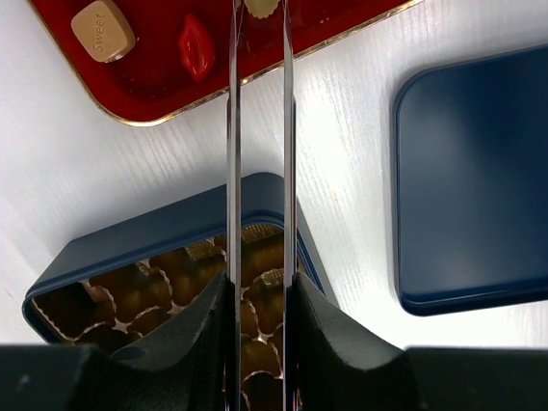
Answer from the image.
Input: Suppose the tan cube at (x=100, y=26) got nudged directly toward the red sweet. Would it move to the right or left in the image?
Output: Right
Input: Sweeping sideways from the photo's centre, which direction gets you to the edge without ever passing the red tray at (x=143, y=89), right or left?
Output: Right
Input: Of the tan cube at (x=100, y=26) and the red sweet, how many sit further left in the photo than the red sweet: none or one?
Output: One
